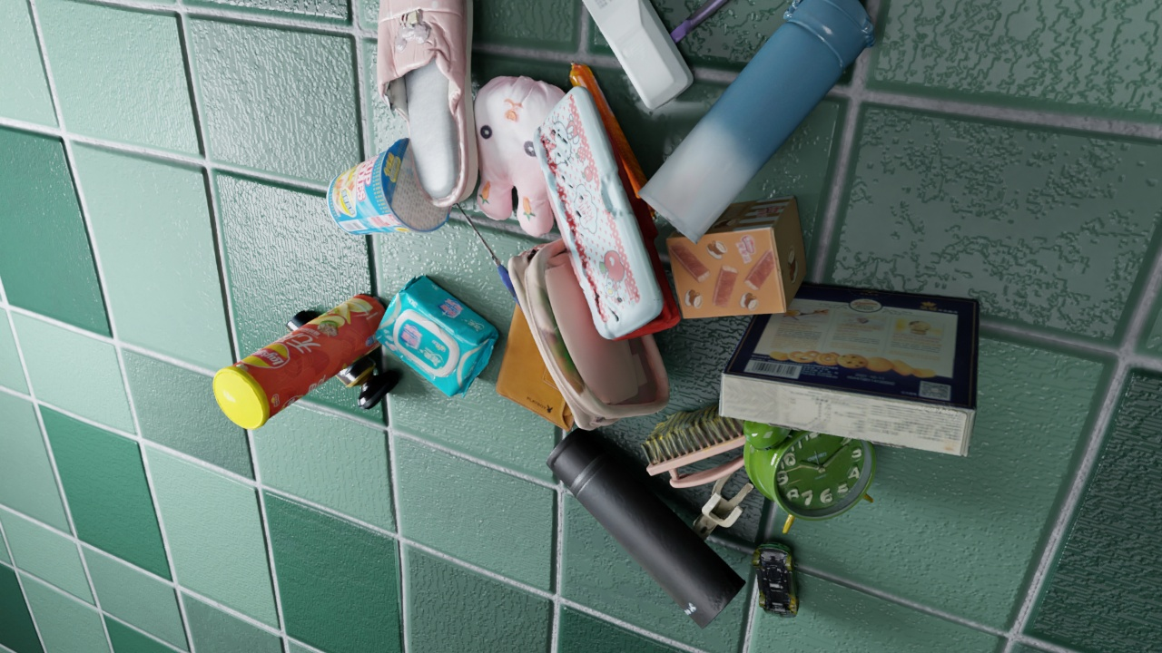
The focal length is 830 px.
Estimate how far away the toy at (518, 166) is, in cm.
81.3
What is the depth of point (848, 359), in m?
0.659
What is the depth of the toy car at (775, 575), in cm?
90.1
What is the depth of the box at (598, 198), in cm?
70.2
